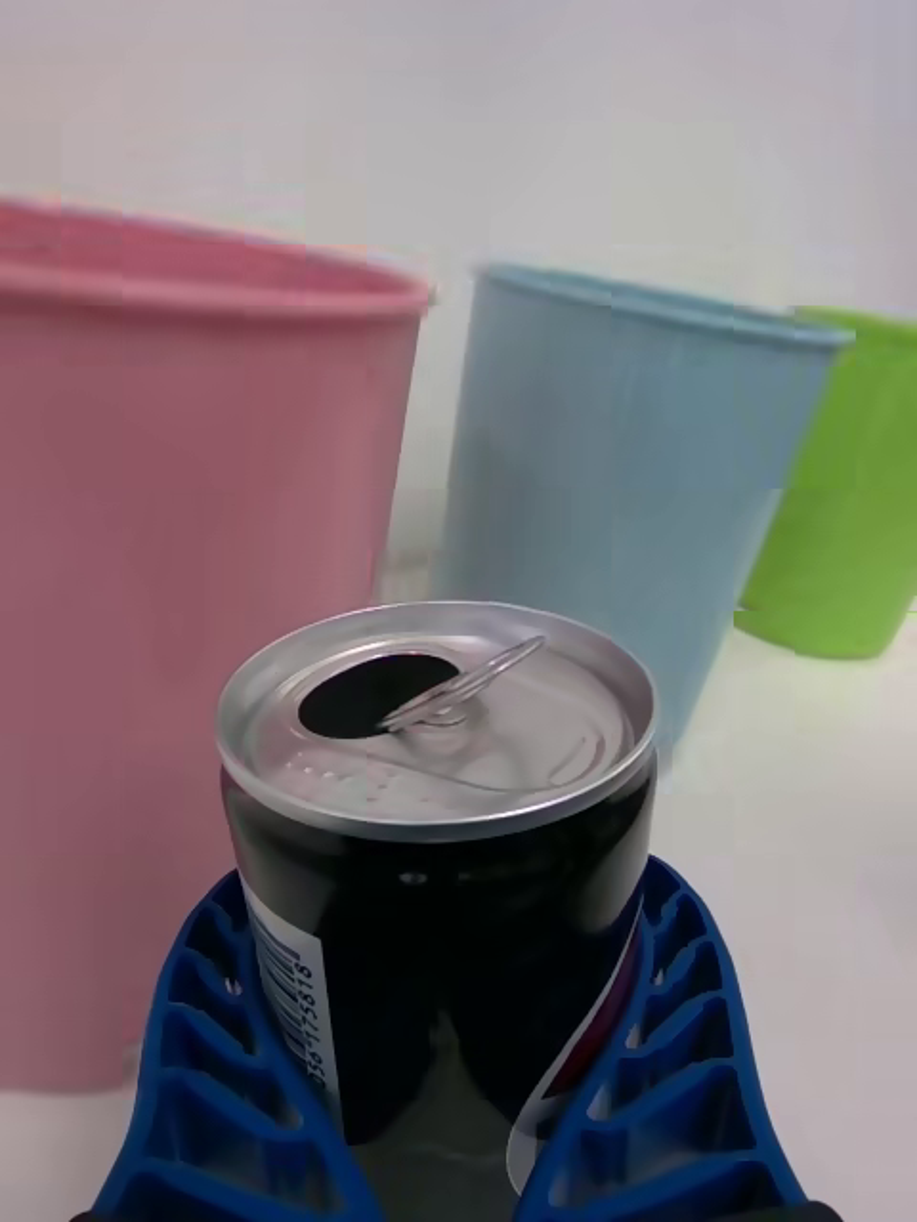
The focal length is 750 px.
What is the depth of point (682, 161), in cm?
54.0
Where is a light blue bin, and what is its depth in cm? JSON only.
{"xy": [640, 468], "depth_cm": 29.0}
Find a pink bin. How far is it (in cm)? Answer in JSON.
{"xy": [176, 461], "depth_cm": 13.7}
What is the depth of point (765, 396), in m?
0.279
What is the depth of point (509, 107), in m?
0.444
